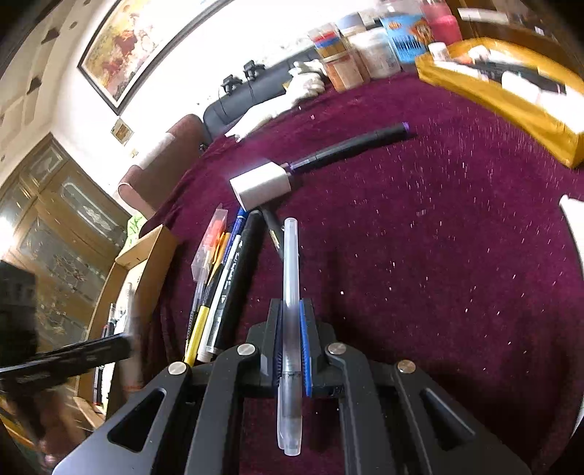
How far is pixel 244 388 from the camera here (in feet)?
0.21

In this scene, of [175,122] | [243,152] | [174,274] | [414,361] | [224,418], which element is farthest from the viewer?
[175,122]

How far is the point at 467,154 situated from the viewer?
5.69 inches

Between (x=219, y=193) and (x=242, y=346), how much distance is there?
0.32 metres

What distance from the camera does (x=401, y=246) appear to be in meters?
0.14

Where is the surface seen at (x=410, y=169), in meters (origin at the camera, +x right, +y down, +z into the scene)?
(0.107, -0.068, 0.171)

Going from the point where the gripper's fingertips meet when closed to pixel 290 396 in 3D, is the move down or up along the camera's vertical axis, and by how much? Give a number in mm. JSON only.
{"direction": "down", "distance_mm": 34}

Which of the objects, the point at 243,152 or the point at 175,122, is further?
the point at 175,122

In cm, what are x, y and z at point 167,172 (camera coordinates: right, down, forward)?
(-87.3, -52.1, 136.0)

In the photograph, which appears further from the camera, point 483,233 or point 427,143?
point 427,143

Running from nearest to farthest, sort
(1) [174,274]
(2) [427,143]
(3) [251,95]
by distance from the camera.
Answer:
(2) [427,143], (1) [174,274], (3) [251,95]

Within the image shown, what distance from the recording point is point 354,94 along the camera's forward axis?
0.34 meters

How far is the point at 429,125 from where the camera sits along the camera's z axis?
0.627 feet

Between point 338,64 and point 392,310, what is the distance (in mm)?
447

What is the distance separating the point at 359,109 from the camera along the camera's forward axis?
294mm

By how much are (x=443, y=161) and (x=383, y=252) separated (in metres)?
0.11

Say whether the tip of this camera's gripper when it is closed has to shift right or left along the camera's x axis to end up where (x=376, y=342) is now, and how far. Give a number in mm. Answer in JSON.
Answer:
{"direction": "right", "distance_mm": 47}

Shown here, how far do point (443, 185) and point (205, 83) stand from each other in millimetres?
2013

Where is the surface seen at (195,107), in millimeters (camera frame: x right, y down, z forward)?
(-864, -1242, 1614)

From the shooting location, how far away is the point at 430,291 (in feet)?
0.36

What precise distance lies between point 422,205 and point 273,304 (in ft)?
0.42

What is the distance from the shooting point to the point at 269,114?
19.49 inches

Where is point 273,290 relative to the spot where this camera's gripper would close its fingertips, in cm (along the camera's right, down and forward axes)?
(-1.4, -0.2, 4.3)

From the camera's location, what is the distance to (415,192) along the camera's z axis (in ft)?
0.51

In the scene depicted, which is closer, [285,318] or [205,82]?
[285,318]

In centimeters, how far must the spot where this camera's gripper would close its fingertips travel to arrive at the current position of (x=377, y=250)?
6.9

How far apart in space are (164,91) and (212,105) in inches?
23.99
